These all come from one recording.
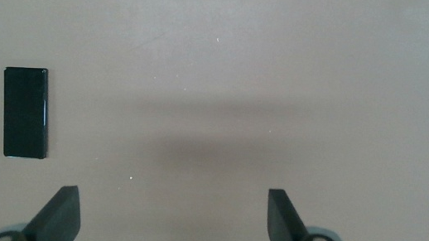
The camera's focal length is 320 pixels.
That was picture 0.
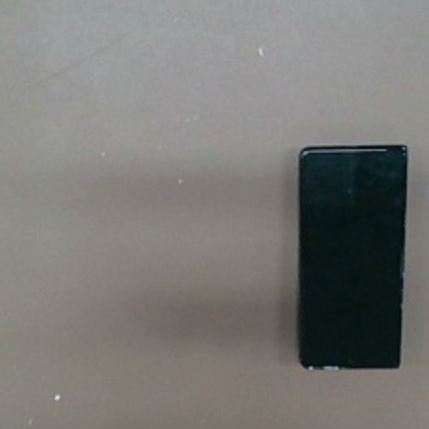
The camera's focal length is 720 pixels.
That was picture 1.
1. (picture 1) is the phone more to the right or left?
right
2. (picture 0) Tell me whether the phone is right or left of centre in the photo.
left
